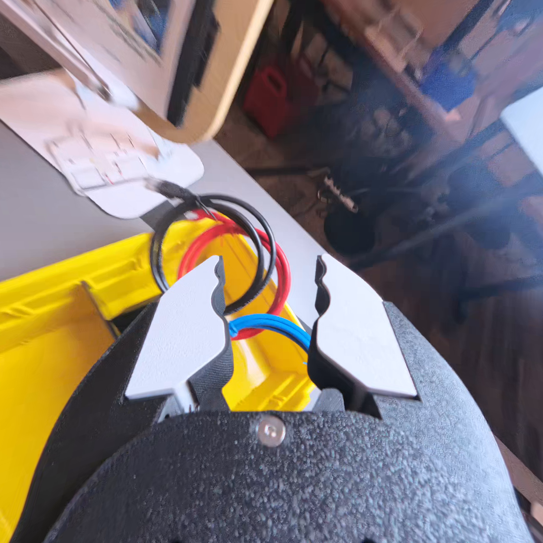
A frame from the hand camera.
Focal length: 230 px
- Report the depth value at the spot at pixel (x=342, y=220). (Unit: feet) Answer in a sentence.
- The depth at the spot at pixel (x=342, y=220) is 5.0 feet.
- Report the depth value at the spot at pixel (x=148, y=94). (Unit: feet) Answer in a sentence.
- The depth at the spot at pixel (x=148, y=94) is 0.6 feet.
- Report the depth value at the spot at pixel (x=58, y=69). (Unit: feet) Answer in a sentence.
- The depth at the spot at pixel (x=58, y=69) is 1.1 feet.
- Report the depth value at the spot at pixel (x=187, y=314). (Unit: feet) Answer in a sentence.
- The depth at the spot at pixel (x=187, y=314) is 0.3 feet.
